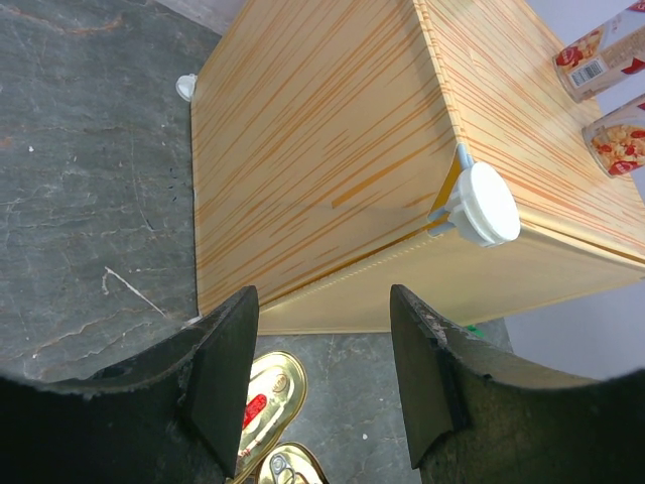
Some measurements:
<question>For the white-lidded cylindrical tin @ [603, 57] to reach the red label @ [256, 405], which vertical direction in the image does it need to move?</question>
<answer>down</answer>
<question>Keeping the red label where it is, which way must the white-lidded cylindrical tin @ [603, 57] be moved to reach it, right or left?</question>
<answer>left</answer>
